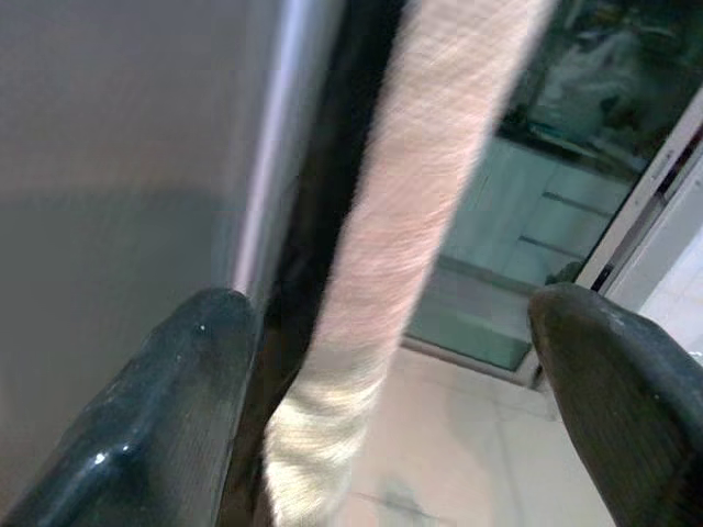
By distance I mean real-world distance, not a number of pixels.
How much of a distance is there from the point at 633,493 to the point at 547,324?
0.109 ft

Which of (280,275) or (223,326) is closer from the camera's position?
(223,326)

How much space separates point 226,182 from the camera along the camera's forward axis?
99 millimetres

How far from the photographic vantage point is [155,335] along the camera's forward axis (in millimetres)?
60

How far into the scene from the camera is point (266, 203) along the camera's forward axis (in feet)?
0.334

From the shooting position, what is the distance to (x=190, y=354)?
0.070 metres

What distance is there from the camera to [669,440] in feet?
0.199

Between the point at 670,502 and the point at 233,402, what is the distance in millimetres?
74

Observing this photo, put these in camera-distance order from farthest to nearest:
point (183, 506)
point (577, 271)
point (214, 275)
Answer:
point (577, 271)
point (214, 275)
point (183, 506)

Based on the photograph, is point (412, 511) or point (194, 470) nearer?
point (194, 470)

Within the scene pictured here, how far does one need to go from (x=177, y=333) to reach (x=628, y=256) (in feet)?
4.315

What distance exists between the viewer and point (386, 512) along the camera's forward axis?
98.0cm

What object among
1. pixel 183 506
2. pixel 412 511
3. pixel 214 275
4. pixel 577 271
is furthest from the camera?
pixel 577 271

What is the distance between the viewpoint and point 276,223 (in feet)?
0.354

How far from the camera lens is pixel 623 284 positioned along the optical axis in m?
1.156

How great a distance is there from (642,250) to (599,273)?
0.394ft

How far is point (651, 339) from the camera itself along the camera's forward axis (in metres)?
0.070

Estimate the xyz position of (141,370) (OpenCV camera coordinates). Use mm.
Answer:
(-30, 14, 62)

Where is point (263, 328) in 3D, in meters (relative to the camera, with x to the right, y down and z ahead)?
(-0.024, 0.016, 0.117)

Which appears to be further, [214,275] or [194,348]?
[214,275]

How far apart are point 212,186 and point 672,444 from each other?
94 millimetres

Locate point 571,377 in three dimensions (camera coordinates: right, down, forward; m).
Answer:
(0.040, 0.020, 0.084)
